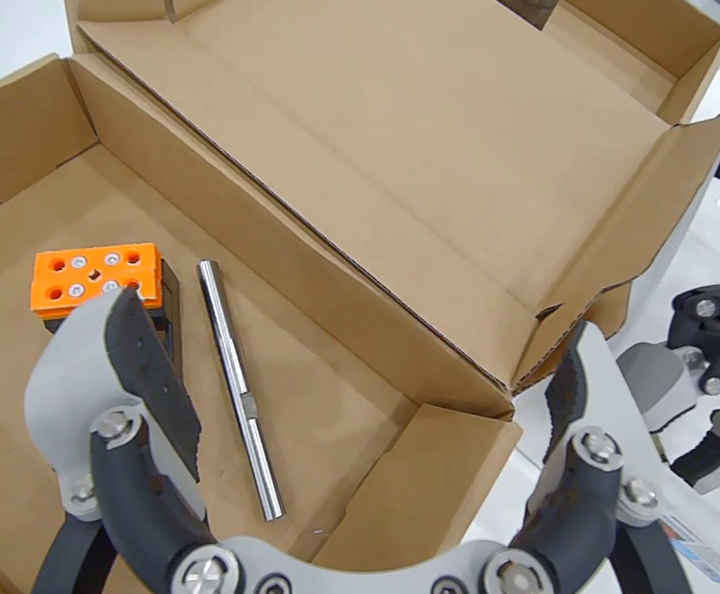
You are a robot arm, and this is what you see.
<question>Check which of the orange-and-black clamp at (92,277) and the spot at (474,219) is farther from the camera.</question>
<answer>spot at (474,219)</answer>
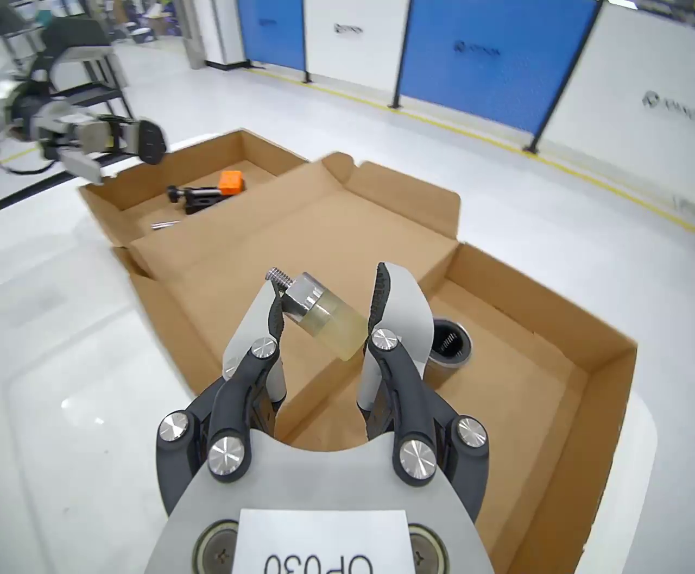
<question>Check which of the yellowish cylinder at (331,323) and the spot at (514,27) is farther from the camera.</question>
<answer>spot at (514,27)</answer>
